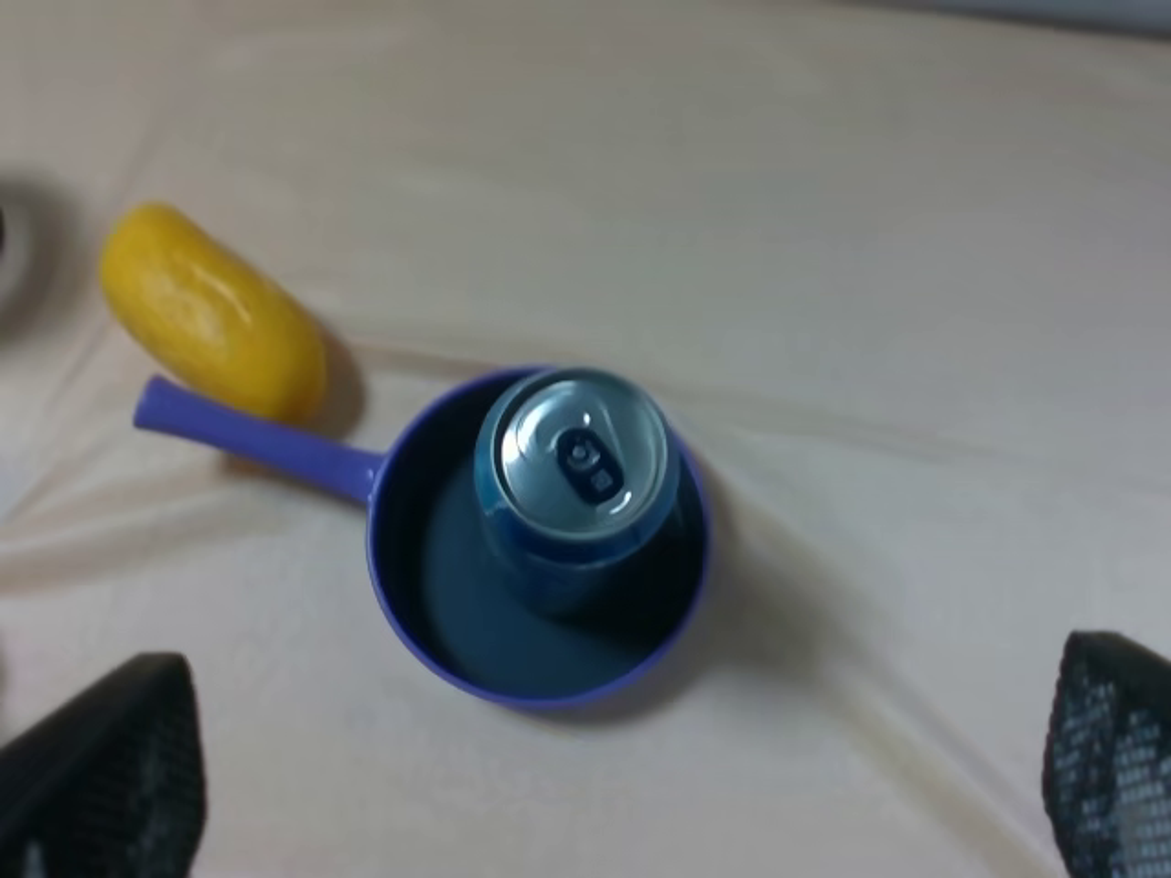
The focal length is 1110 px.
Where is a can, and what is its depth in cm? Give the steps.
Position in the image: (575, 465)
Edge pixels: (522, 379), (623, 567)
Apparent size = sqrt((623 - 522)^2 + (567 - 379)^2) = 213 px
Actual size ≈ 6.9 cm
Distance = focal length * actual size / apparent size = 1110 * 6.9 / 213 = 36.0 cm
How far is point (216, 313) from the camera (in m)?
0.469
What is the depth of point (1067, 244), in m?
0.568
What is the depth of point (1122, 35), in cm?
60.6
